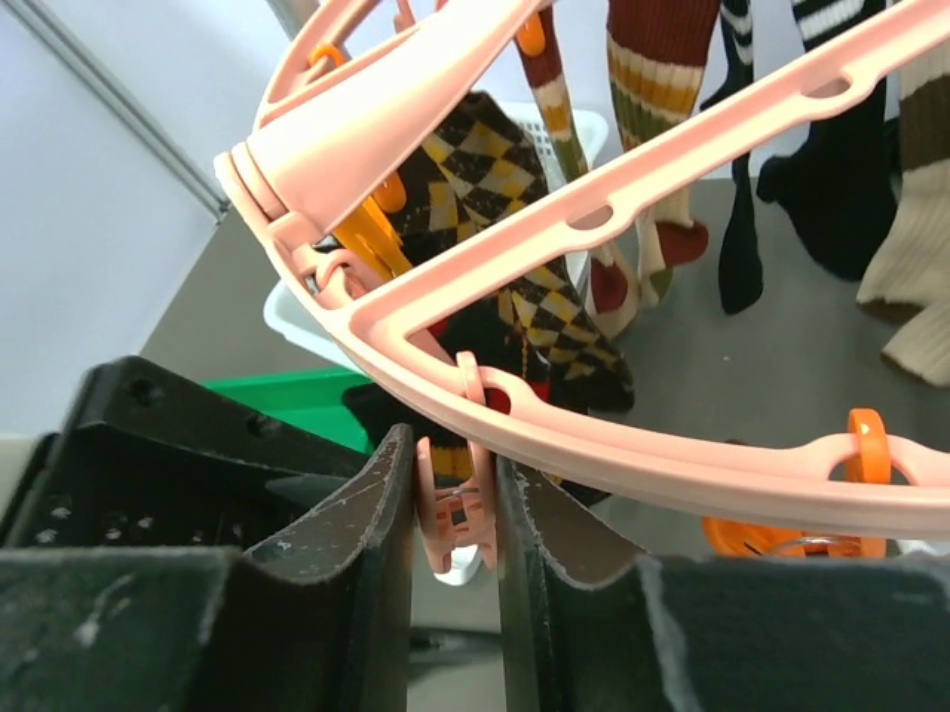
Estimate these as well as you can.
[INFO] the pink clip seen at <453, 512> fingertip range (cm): 2.2
